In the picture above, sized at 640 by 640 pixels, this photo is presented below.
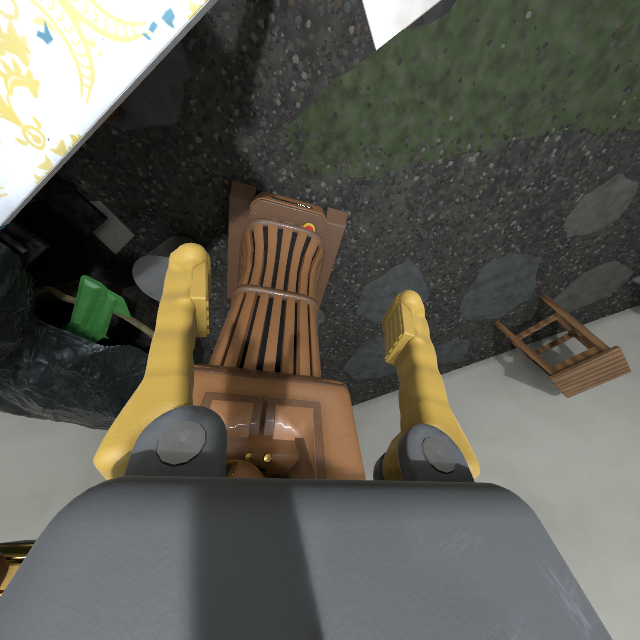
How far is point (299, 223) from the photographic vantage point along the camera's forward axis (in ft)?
2.91

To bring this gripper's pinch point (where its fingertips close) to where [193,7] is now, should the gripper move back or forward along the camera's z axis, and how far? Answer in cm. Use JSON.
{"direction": "forward", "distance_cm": 11.3}

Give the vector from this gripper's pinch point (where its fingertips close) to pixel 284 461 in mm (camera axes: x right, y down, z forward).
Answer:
(-45, 225, 210)

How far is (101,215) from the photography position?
38.09 inches

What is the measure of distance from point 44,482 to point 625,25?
3094 millimetres

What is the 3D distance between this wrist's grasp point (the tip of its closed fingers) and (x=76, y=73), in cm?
41.3

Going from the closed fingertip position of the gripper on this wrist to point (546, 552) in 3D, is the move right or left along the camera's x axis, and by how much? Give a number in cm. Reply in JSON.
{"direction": "right", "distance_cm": 4.8}

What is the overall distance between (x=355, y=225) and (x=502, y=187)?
2.148 ft

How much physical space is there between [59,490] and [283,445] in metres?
1.83

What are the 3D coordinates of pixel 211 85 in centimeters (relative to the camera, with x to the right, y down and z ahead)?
(-35.9, -77.6, 77.7)

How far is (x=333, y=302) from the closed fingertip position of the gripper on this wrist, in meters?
1.24

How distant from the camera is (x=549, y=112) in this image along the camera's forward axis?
877 millimetres

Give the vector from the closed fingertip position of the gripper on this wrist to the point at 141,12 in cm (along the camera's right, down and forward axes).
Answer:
(-18.3, -31.1, 11.6)

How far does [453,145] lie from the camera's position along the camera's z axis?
3.028ft

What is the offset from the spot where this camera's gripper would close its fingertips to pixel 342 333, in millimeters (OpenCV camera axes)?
(154, 105, 1399)

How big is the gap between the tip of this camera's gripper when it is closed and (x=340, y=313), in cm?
129.8

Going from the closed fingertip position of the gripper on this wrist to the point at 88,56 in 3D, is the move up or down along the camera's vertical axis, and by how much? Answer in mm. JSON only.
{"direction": "up", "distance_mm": 283}

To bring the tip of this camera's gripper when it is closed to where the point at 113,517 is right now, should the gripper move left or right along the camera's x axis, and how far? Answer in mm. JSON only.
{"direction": "left", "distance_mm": 20}

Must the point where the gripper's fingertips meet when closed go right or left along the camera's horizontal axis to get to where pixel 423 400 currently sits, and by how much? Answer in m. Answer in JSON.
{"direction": "right", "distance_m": 0.044}

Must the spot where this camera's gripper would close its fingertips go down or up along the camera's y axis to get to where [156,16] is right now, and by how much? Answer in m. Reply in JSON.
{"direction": "up", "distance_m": 0.307}
